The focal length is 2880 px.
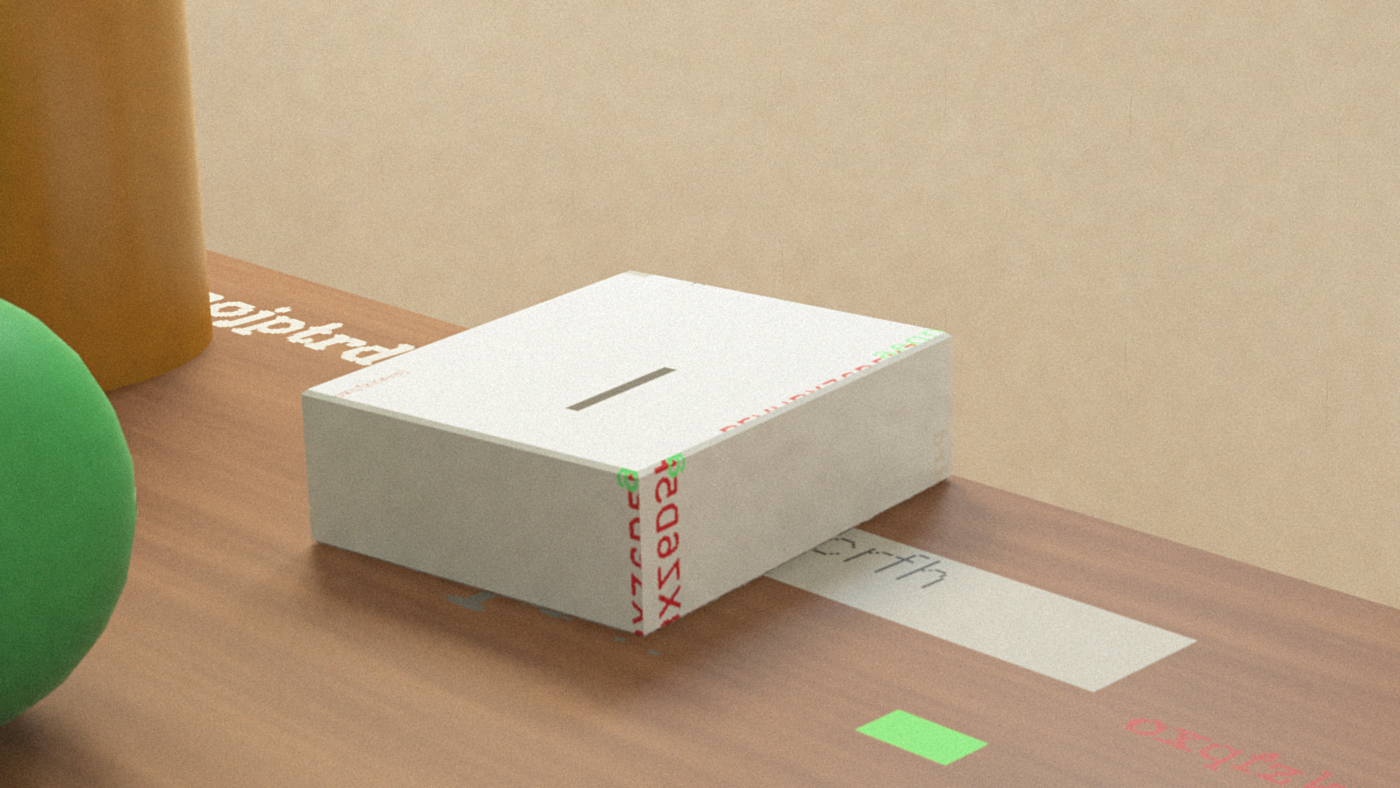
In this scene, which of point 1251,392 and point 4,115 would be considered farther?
point 1251,392

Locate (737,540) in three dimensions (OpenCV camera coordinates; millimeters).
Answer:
(6, 23, 452)

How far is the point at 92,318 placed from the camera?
1.816 ft

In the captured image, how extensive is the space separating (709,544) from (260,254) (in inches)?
26.30

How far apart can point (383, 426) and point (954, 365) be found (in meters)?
0.404

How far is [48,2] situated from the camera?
0.533 m

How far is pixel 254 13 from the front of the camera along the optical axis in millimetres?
1054

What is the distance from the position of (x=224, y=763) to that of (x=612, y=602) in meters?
0.068

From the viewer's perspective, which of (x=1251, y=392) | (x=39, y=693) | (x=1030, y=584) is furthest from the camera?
(x=1251, y=392)

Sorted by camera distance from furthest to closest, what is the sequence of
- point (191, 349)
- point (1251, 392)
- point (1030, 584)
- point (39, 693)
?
point (1251, 392) > point (191, 349) > point (1030, 584) > point (39, 693)

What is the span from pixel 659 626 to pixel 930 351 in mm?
78

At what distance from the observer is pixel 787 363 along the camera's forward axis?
1.565ft

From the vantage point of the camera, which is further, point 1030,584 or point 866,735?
point 1030,584

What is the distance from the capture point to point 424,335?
588 millimetres

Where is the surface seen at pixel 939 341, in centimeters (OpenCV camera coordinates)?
(4.1, -0.9, 48.9)

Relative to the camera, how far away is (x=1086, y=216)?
31.28 inches

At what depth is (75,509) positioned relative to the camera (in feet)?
1.265

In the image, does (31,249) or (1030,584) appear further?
(31,249)

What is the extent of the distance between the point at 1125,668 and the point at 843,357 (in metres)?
0.083

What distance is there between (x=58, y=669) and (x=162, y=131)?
0.186m

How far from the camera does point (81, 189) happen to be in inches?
21.47

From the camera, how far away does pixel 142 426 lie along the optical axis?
0.538 metres

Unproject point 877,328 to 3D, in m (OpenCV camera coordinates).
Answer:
(0.030, -0.011, 0.494)
